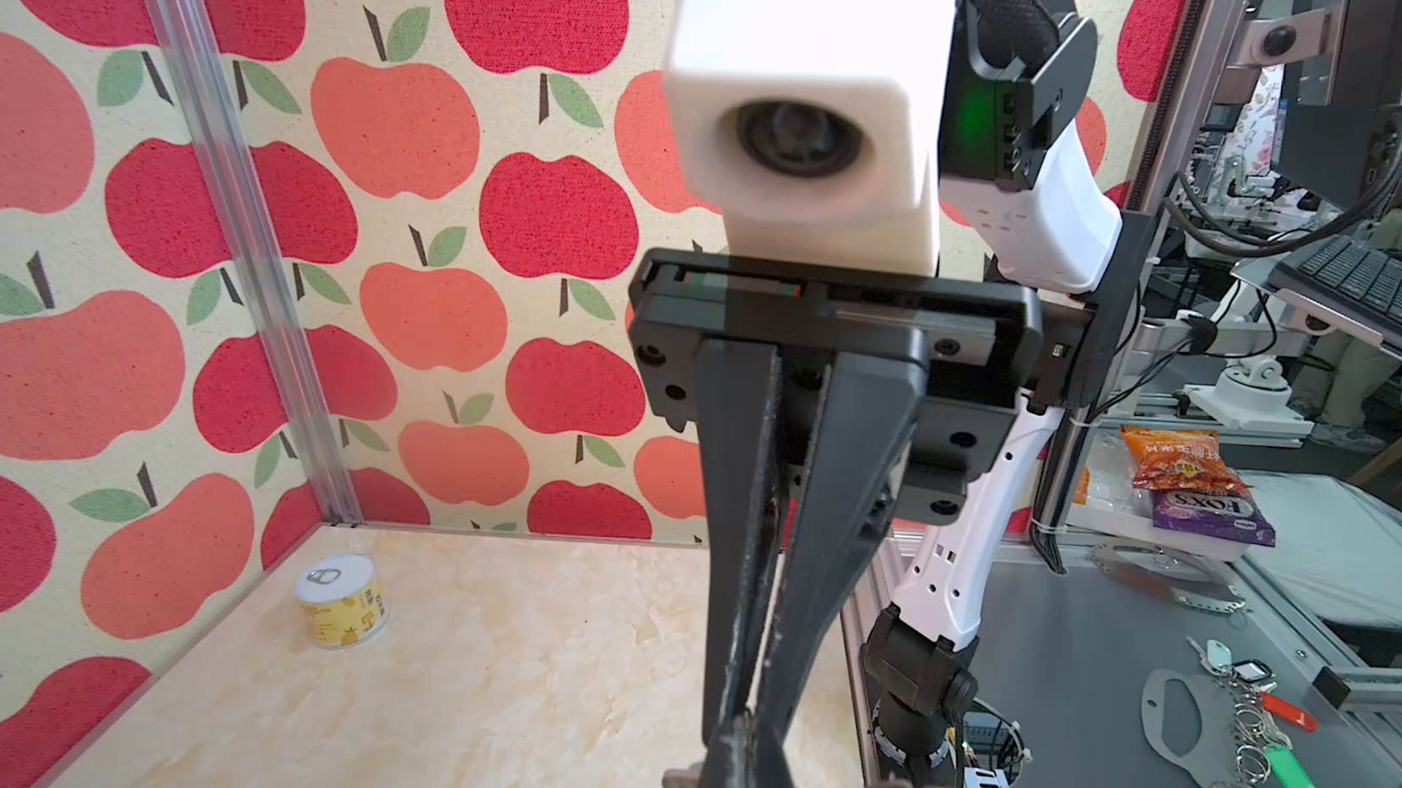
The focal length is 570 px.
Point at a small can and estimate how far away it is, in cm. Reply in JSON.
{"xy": [343, 601], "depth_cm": 60.4}
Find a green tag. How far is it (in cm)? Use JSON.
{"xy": [1287, 765], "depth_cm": 53.4}
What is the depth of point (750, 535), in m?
0.12
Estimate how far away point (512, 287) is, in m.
0.71
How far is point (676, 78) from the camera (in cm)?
7.3
